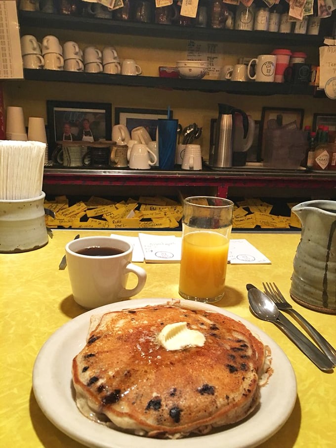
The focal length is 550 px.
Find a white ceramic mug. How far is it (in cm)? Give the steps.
Position in the image: (102, 271)
Endpoints: (67, 261), (144, 284)
Size in the image = √((144 - 67)² + (284 - 261)²) = 80 px
Actual size ≈ 12.1 cm
Depth = focal length × actual size / size in the image = 550 × 12.1 / 80 = 83.2 cm
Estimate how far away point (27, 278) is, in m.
0.90
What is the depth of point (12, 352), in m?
0.77
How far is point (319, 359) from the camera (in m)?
0.77
